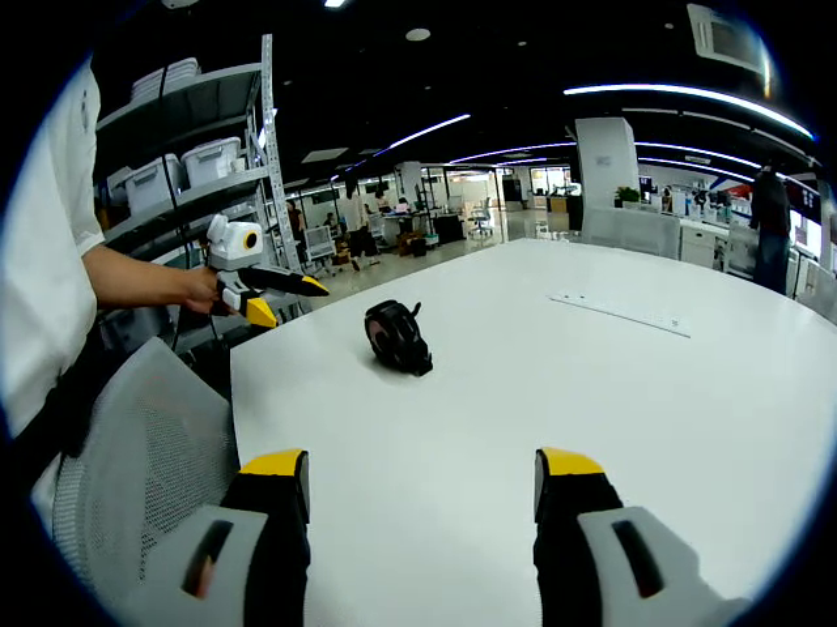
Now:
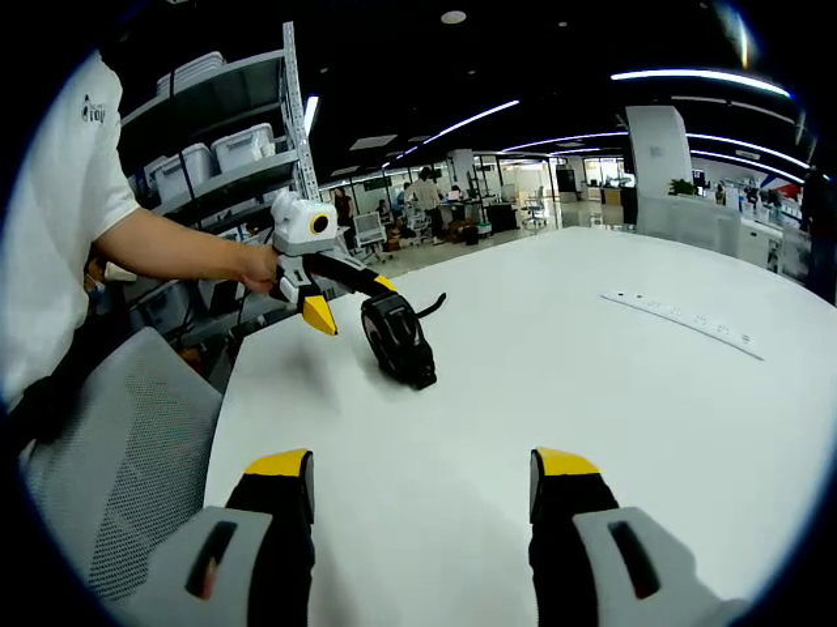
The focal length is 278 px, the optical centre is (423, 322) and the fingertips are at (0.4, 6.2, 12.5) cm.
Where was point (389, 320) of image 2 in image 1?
[395, 322]
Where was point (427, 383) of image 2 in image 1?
[424, 375]
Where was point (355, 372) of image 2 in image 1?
[360, 369]
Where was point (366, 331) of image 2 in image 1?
[370, 333]
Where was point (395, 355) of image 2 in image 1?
[400, 351]
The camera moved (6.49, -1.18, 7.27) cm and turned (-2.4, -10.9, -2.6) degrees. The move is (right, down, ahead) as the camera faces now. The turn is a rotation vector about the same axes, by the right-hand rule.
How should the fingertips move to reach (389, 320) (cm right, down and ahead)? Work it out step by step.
Same point in image 1: (395, 322)
Lens distortion: small
Without the rotation = (395, 322) rotated by (2.4, 10.9, 2.6) degrees = (448, 310)
Disparity in x = 448 - 389 = 59 px
Pixels from centre = 448 - 423 = 25 px
Depth = (focal length * move right - pixels from centre * move ahead) / disparity = (278 * 6.49 - 25 * 7.27) / 59 = (1804.22 - 181.75) / 59 = 1622.47 / 59 = 27.5 cm
Right of the camera = (x - centre x) * depth / focal length = (389 - 423) * 27.5 / 278 = -3.4 cm
Down from the camera = (y - centre y) * depth / focal length = (320 - 322) * 27.5 / 278 = -0.2 cm
Offset = (right, down, depth) - fingertips = (-3.4, -0.2, 27.5) - (0.4, 6.2, 12.5) = (-3.8, -6.4, 15.0) cm
Between the fingers? no
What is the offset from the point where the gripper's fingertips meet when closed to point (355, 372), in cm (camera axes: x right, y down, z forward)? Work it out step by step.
Same point in image 1: (360, 369)
Lens distortion: small
Without the rotation = (360, 369) rotated by (2.4, 10.9, 2.6) degrees = (412, 354)
Disparity in x = 412 - 355 = 57 px
Pixels from centre = 412 - 423 = -11 px
Depth = (focal length * move right - pixels from centre * move ahead) / disparity = (278 * 6.49 - (-11) * 7.27) / 57 = (1804.22 - (-79.97)) / 57 = 1884.19 / 57 = 33.1 cm
Right of the camera ~ -8.4 cm
Down from the camera ~ 6.2 cm
Offset = (right, down, depth) - fingertips = (-8.4, 6.2, 33.1) - (0.4, 6.2, 12.5) = (-8.8, 0.0, 20.6) cm
Between the fingers? no
